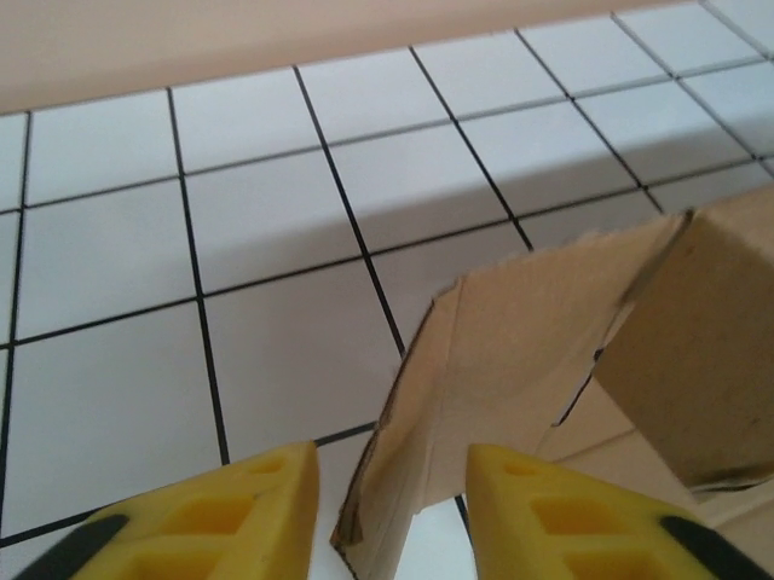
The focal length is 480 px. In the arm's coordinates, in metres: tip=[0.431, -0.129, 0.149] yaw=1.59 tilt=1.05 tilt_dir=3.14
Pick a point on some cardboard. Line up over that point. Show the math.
Cardboard: pixel (670, 422)
Going straight down, the gripper lands at: (377, 545)
Offset right in the image ~ 0.066 m
Offset up in the image ~ 0.013 m
Image right, in the arm's axes = (cos(yaw), sin(yaw)) = (cos(1.59), sin(1.59)) = (-0.019, 1.000)
Image up, in the arm's axes = (-sin(yaw), cos(yaw)) = (-1.000, -0.019)
Move = offset right * image right + offset up * image up = 0.066 * (-0.019, 1.000) + 0.013 * (-1.000, -0.019) = (-0.014, 0.066) m
New position = tip + move = (0.431, -0.129) + (-0.014, 0.066) = (0.417, -0.063) m
Length of the move = sqrt((-0.014)**2 + 0.066**2) = 0.067 m
Lined up already (within 0.02 m)? 0.067 >= 0.02, so no
